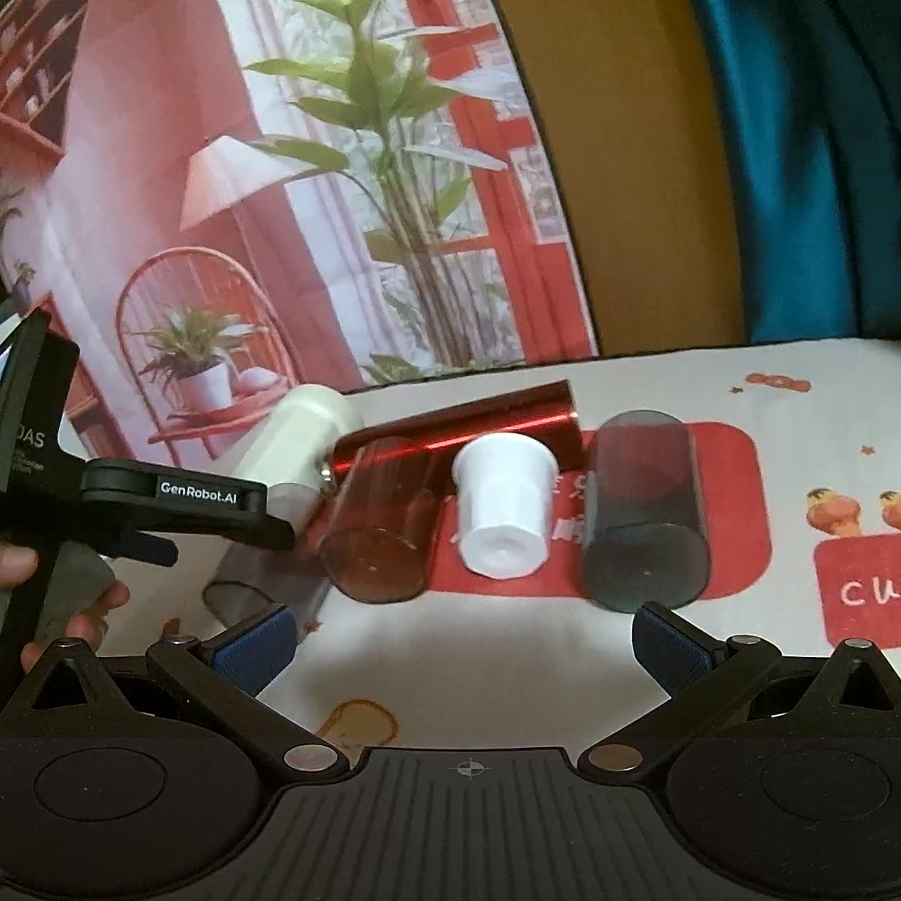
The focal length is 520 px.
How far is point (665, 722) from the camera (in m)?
0.064
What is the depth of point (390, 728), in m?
0.234
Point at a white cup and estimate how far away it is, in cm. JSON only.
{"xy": [506, 473], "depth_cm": 29.2}
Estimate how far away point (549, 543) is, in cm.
28.1
